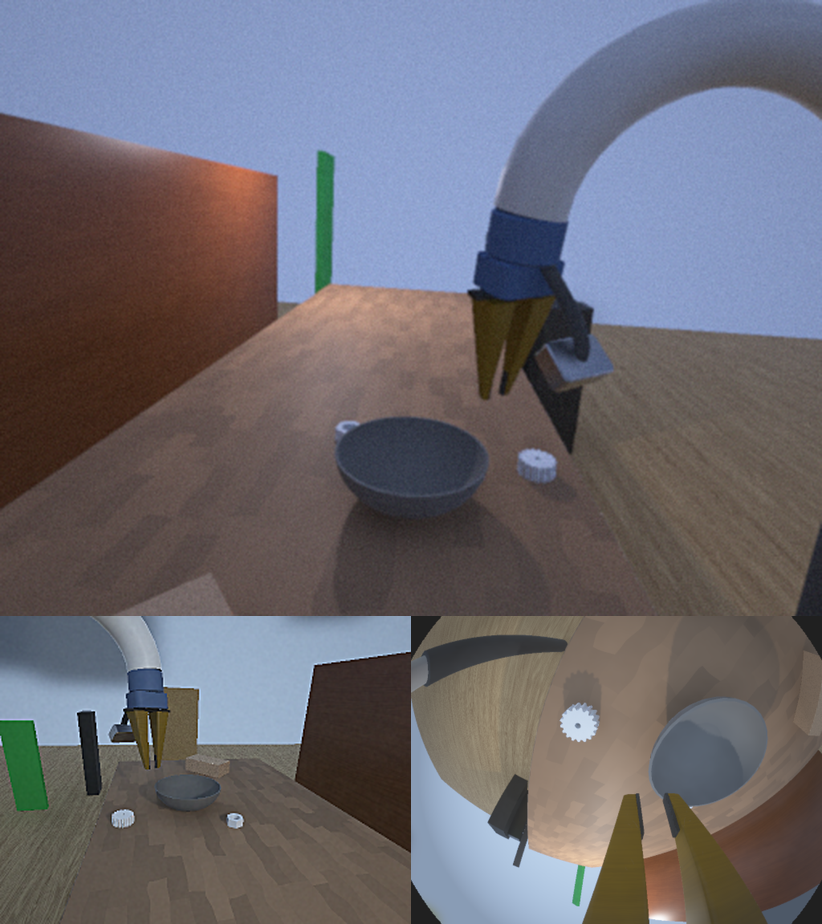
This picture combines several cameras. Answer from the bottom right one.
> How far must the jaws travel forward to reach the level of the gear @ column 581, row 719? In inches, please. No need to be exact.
3 inches more.
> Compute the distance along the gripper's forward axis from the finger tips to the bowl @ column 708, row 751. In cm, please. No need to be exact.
About 10 centimetres, forward only.
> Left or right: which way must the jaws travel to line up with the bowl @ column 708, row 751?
The bowl @ column 708, row 751? right.
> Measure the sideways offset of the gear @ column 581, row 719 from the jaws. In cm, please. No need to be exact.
I'd say 6 centimetres to the left.
